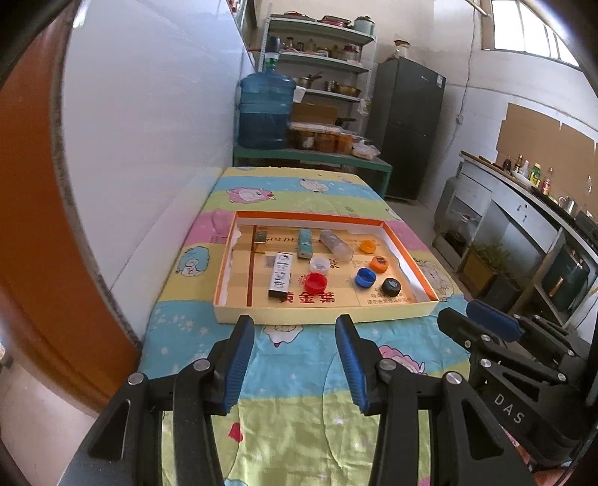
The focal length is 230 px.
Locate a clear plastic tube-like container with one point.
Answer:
(336, 244)

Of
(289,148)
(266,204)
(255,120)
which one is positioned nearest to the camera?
(266,204)

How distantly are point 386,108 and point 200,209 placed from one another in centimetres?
197.9

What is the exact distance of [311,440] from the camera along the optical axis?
164 mm

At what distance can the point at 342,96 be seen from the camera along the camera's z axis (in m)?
1.668

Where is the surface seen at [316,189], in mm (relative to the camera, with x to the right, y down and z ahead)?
(59, -208, 642)

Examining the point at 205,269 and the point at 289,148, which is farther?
the point at 289,148

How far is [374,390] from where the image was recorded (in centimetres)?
6.8

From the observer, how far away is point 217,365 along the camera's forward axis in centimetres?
7.9

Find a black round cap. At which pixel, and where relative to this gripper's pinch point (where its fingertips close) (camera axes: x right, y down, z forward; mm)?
(391, 287), offset (142, 4, 191)

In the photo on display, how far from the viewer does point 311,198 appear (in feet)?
1.889

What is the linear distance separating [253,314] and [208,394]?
0.598 ft

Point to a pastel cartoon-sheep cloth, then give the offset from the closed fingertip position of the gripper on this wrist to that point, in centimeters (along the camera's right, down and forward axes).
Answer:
(307, 378), offset (1.1, 8.6, 8.6)

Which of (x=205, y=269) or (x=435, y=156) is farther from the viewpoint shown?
(x=435, y=156)

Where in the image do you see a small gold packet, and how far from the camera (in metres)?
(261, 236), 0.373 metres

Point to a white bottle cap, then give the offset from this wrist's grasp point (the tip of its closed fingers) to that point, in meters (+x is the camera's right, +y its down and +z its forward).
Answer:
[320,264], offset (0.036, -0.029, 0.219)

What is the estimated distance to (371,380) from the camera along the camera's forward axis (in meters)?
0.072

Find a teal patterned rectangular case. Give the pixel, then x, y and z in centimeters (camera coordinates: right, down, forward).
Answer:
(305, 243), at (1.6, -2.9, 37.7)

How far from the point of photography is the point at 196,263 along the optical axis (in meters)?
0.332

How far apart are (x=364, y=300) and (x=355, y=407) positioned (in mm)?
155

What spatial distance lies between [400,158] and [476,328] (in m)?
2.248

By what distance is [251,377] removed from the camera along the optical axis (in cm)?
20.8

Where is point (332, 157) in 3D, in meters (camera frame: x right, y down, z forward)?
(0.175, -0.504, 1.025)
